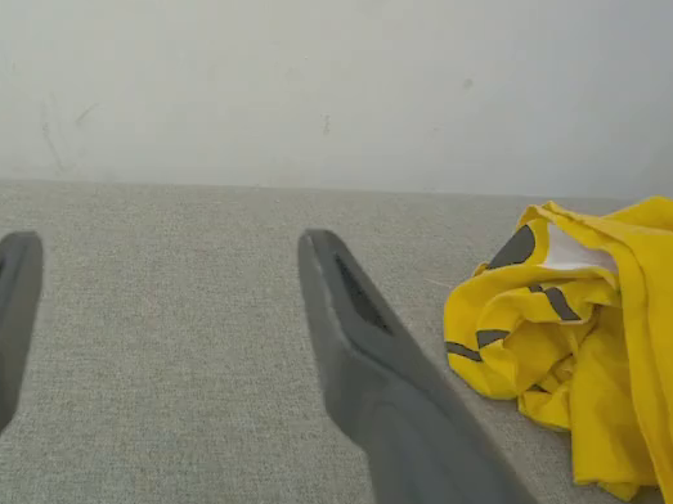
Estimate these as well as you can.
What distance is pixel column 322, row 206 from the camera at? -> 438 mm.
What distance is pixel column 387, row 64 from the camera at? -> 575 mm.
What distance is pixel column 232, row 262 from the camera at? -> 357 mm.
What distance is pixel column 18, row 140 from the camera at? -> 539 mm.
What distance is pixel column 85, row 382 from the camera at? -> 265 mm.
